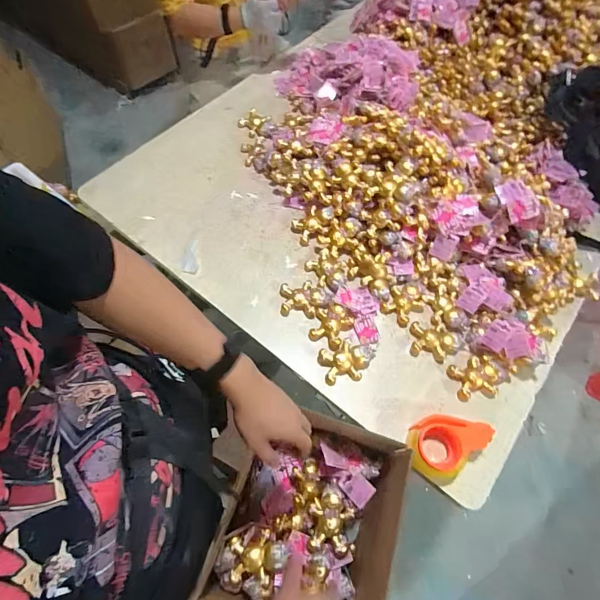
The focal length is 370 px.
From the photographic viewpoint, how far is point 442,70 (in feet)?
3.752

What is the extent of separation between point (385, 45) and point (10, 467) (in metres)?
1.301

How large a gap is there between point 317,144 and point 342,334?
48.5 centimetres

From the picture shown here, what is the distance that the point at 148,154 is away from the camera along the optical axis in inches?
41.51

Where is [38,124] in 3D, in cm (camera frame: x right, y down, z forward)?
(-95.3, -63.9, 132.9)

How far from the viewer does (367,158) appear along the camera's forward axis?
0.906m

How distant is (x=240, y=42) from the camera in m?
1.169

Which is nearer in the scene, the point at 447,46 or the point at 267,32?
the point at 267,32

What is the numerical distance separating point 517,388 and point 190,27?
1.349m

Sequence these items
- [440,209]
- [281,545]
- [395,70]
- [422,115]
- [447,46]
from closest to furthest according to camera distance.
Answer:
[281,545], [440,209], [422,115], [395,70], [447,46]

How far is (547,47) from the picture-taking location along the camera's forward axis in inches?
43.48

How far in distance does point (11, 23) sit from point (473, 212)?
8.054ft

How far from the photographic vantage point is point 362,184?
2.879ft

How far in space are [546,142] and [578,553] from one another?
4.414 feet

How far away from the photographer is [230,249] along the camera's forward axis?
905mm

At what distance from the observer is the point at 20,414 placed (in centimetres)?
23.8

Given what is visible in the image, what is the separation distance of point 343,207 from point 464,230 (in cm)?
28.0

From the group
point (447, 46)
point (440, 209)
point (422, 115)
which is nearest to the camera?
point (440, 209)

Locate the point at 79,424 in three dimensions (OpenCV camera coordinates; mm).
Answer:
(-171, 97, 283)

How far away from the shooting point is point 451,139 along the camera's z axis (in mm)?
944

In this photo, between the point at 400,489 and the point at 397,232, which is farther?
the point at 397,232

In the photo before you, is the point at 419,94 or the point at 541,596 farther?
the point at 541,596

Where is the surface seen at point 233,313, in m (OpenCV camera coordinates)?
(-0.153, 0.032, 0.833)
